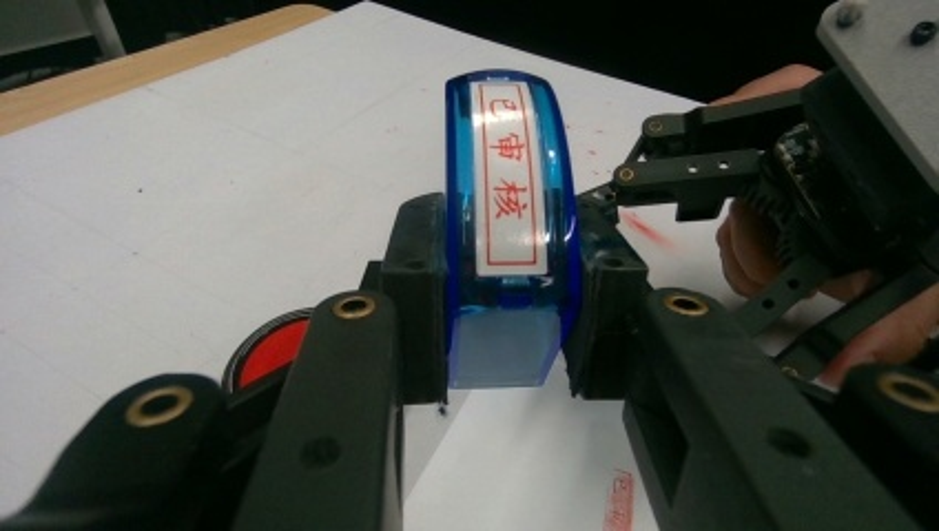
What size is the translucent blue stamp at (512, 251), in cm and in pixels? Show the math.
Physical size ≈ 6.9 cm
Edges: (511, 71), (514, 385)
Size in the image = sqrt((514 - 511)^2 + (385 - 71)^2) = 314 px
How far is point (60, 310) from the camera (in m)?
0.216
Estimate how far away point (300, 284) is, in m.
0.243
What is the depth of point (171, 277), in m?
0.237
